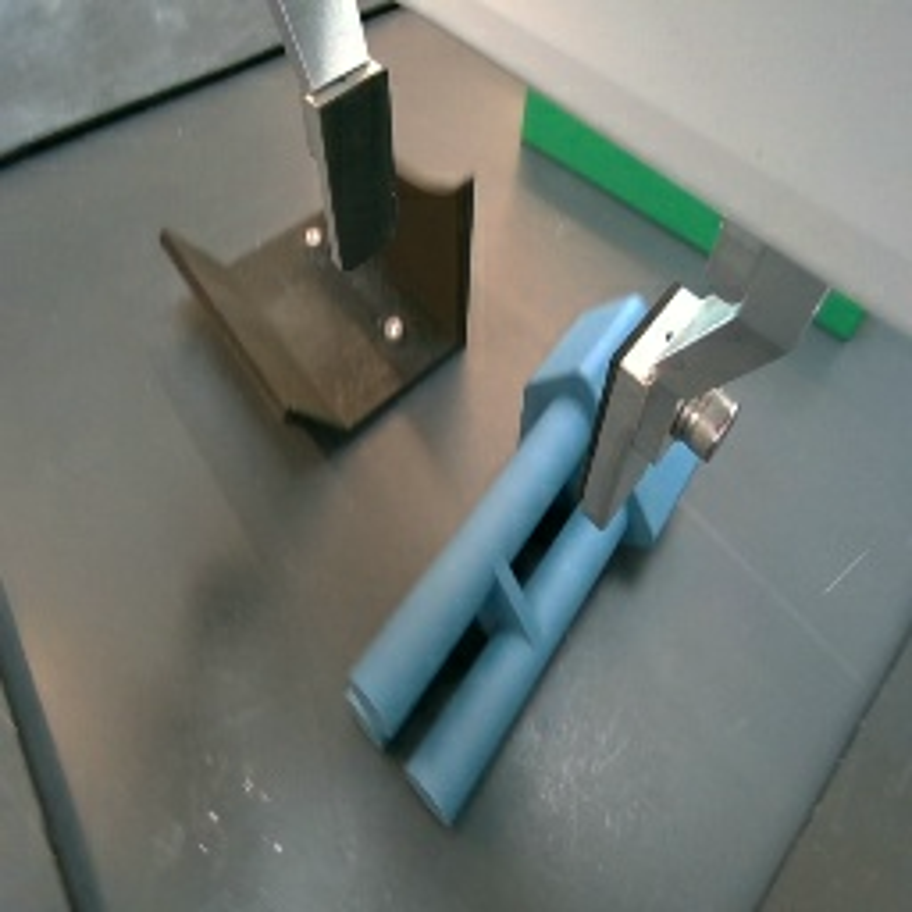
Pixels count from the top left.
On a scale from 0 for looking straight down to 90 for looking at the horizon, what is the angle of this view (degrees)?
38
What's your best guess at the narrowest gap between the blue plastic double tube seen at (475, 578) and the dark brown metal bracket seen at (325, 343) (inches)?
2
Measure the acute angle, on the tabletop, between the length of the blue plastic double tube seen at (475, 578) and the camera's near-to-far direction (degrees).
42
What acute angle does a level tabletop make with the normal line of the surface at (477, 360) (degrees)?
90
